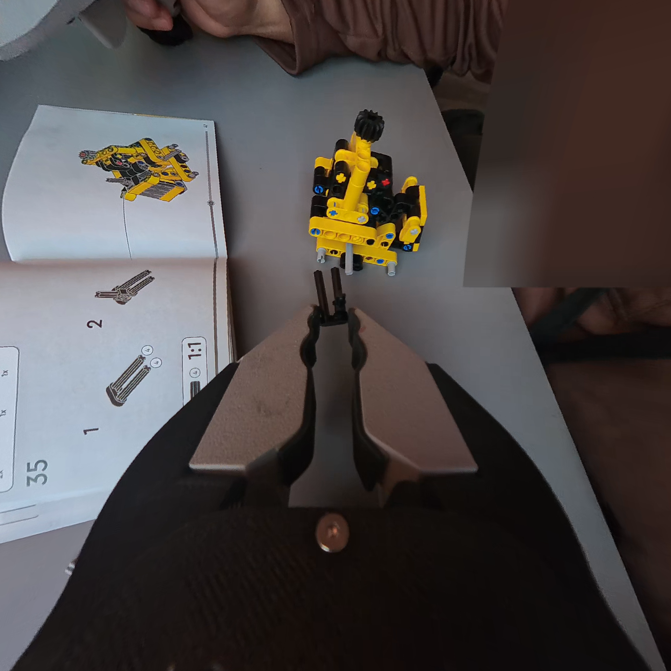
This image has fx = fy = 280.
- Can you see whether the spot at pixel (48, 448) or the spot at pixel (442, 408) is farther from the camera? Answer in a sentence.
- The spot at pixel (48, 448) lies farther out.
- Give me the range from the camera to the spot at pixel (29, 319). No need to be exact. Tell me briefly.
- Close to 12cm.
- Distance from camera to the spot at pixel (20, 540): does it exceed 20cm? Write 1 for yes and 0 for no.
- 0
- For this photo, is the spot at pixel (24, 365) or the spot at pixel (223, 37) closer to the camera? Answer in a sentence.
- I'd say the spot at pixel (24, 365).
- Find the depth of the spot at pixel (313, 473). No need to be exact. Tell me briefly.
- Estimated at 14cm.
